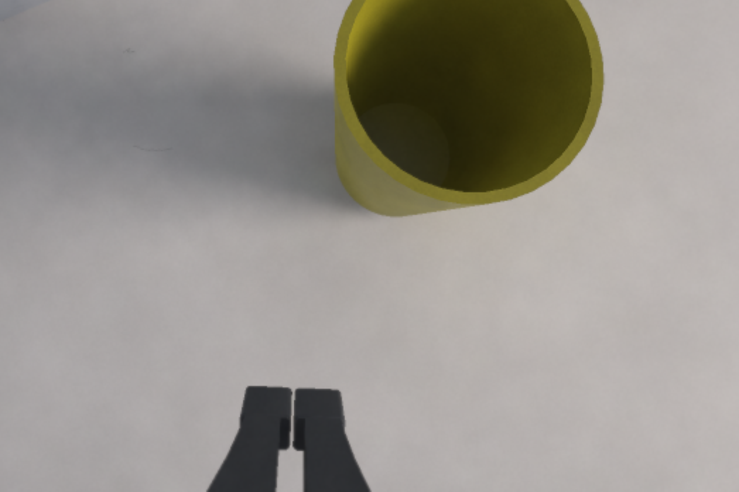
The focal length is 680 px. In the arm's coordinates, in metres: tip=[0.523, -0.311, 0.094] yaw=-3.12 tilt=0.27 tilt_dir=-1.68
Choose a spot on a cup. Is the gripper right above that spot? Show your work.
Cup: at (461, 92)
Where the gripper would land: (282, 362)
Offset right in the picture ≈ 0.057 m
Offset up in the picture ≈ 0.098 m
Picture right, in the arm's axes = (cos(yaw), sin(yaw)) = (cos(-3.12), sin(-3.12)) = (-1.000, -0.022)
Picture up, in the arm's axes = (-sin(yaw), cos(yaw)) = (0.022, -1.000)
Move = offset right · picture right + offset up · picture up = 0.057 · (-1.000, -0.022) + 0.098 · (0.022, -1.000) = (-0.055, -0.099) m
Goal = tip + move = (0.523, -0.311) + (-0.055, -0.099) = (0.468, -0.410) m
Distance to move = √((-0.055)² + (-0.099)²) = 0.113 m
Lined up (within 0.02 m)? 0.113 ≥ 0.02, so no
